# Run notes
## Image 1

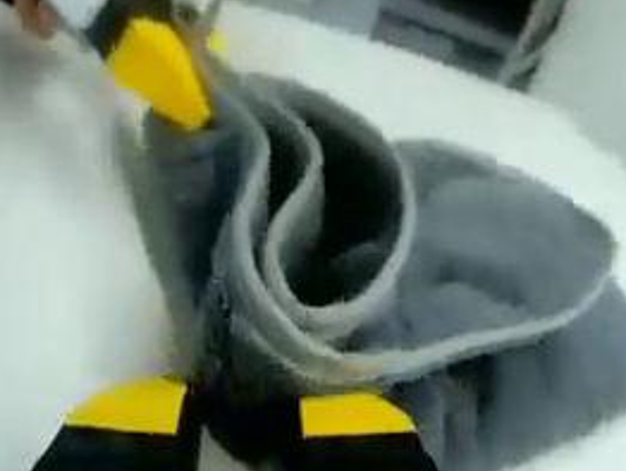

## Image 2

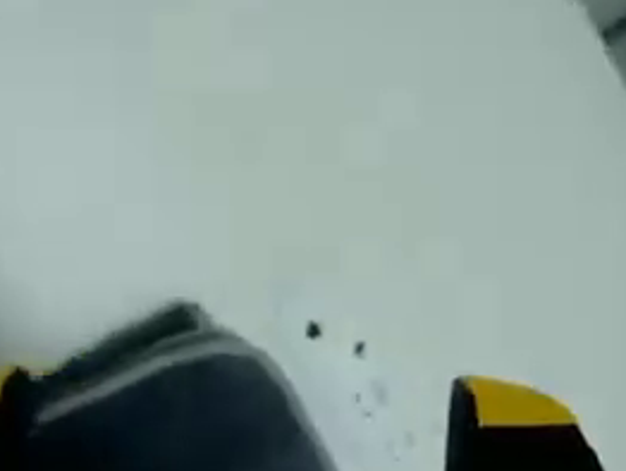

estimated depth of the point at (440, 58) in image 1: 237.2 centimetres.
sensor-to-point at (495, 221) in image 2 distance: 38.6 centimetres.
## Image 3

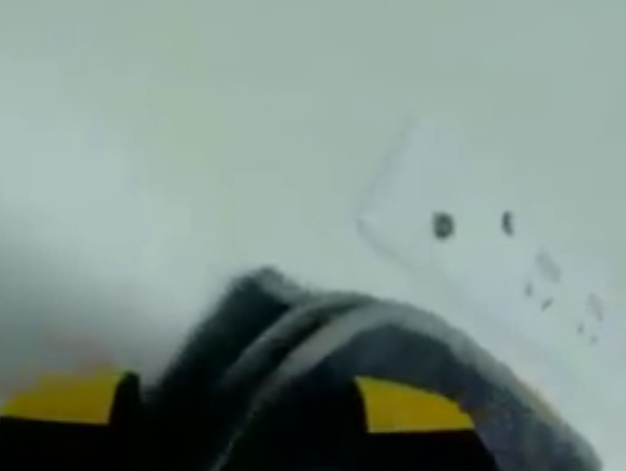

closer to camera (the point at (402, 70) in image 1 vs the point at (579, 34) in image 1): The point at (402, 70) in image 1.
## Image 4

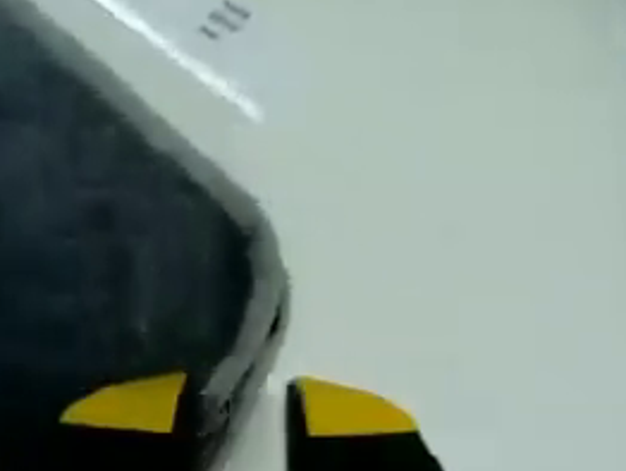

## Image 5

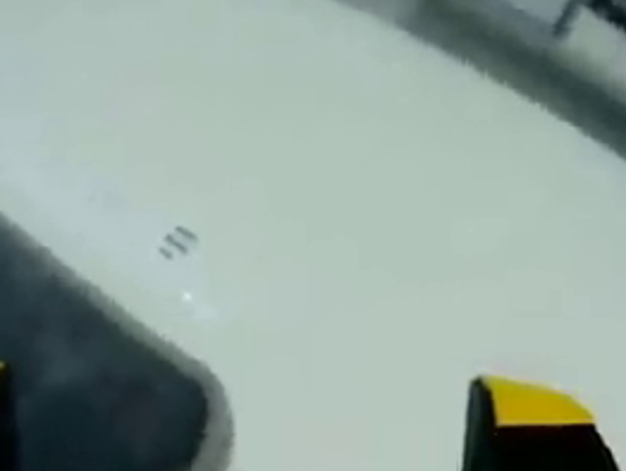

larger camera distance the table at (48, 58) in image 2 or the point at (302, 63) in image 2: The point at (302, 63) in image 2.
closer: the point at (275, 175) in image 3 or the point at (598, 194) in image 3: The point at (275, 175) in image 3.
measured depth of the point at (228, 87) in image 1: 19.9 centimetres.
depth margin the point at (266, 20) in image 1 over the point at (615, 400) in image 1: 38.4 centimetres.
